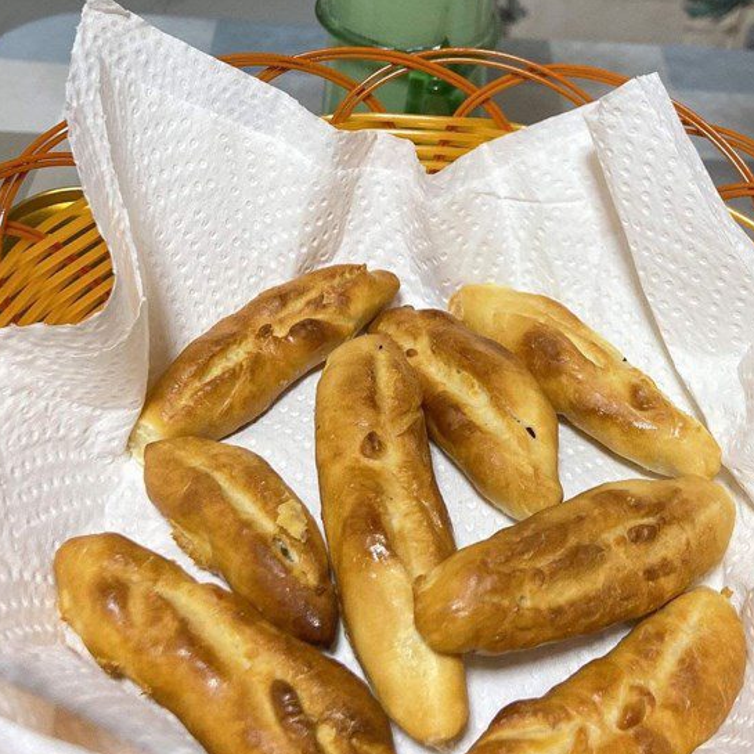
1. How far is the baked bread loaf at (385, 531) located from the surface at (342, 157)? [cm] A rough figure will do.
approx. 13 cm
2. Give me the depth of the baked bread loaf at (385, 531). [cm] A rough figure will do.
approx. 46 cm
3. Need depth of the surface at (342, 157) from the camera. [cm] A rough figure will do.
approx. 52 cm
